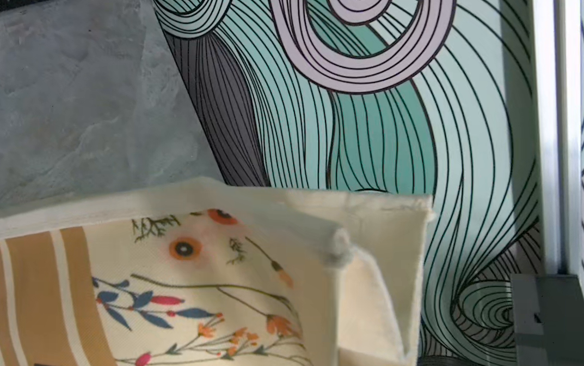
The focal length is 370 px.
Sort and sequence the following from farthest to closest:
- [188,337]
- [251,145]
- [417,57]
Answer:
1. [251,145]
2. [417,57]
3. [188,337]

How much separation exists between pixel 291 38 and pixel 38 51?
0.934 ft

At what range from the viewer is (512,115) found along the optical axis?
1.458 feet

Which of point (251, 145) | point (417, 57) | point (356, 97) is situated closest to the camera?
point (417, 57)

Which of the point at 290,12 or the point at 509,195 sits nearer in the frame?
the point at 290,12

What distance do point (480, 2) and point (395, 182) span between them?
8.06 inches

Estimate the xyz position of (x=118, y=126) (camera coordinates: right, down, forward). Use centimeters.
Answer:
(-19.6, -6.0, 38.4)

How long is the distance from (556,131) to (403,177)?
15.4 cm

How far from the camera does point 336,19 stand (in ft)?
1.443

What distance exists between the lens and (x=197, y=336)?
15.1 centimetres

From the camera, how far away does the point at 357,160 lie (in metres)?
0.522

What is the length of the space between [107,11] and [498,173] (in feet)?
1.564

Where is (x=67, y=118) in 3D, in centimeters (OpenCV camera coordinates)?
(-22.3, -6.0, 32.7)

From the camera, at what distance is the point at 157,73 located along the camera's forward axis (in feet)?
1.477

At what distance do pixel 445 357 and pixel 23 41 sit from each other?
0.715 meters

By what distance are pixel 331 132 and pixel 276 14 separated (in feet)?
0.513

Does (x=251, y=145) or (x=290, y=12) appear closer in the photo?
(x=290, y=12)

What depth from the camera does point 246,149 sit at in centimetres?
55.9

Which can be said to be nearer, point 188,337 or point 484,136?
point 188,337

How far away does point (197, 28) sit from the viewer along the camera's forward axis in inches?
19.14

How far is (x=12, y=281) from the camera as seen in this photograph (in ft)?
0.563

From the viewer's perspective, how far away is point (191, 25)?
0.485 metres

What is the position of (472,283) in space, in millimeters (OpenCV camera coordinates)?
(237, 130, 564)
